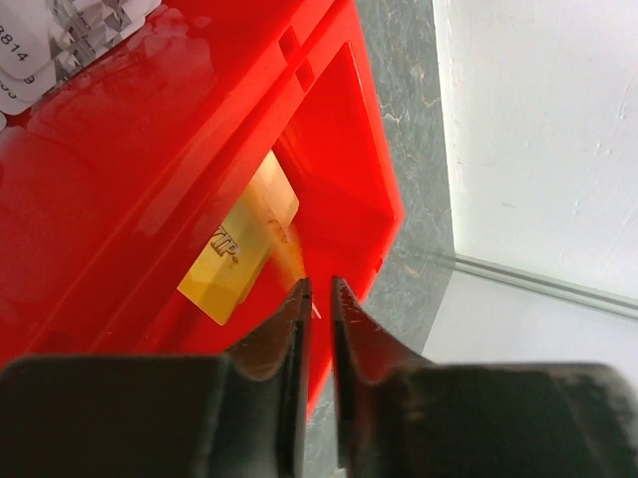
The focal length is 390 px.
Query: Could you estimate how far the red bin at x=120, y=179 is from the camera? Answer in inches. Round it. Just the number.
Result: 3
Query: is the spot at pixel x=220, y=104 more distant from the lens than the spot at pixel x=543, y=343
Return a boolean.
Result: False
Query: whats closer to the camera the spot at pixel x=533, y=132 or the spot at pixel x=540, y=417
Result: spot at pixel x=540, y=417
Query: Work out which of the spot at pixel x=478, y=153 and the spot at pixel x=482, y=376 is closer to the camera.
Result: spot at pixel x=482, y=376
